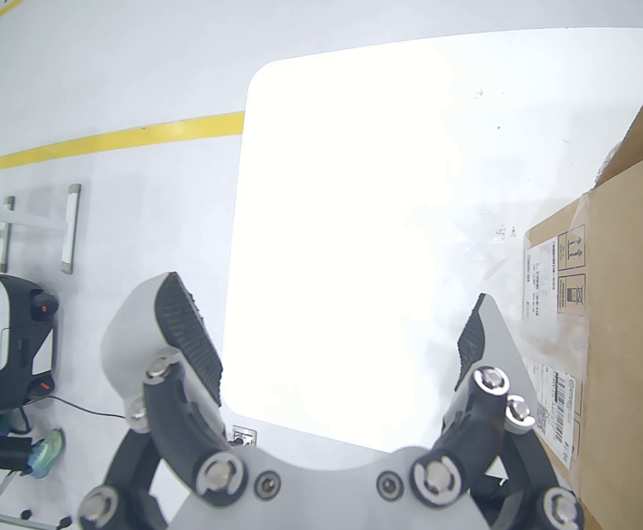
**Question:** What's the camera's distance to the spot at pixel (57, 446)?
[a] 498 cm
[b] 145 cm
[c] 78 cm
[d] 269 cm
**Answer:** b

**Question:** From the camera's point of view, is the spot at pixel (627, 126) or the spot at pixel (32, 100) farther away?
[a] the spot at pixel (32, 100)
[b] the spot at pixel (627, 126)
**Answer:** a

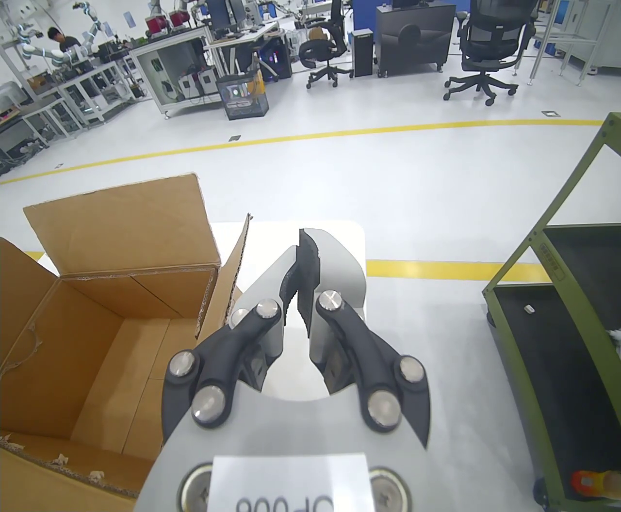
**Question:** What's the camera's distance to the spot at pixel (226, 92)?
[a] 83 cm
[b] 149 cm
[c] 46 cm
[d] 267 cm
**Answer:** d

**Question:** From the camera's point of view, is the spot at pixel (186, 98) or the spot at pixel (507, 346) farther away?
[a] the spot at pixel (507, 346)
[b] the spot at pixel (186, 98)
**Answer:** b

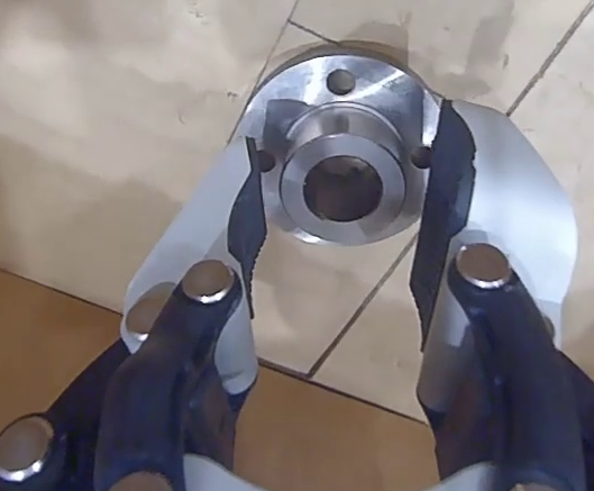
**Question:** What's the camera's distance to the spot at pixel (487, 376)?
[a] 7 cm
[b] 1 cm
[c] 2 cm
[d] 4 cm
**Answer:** a

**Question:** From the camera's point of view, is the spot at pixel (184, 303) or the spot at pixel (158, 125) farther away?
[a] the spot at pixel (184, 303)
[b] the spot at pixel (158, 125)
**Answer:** b

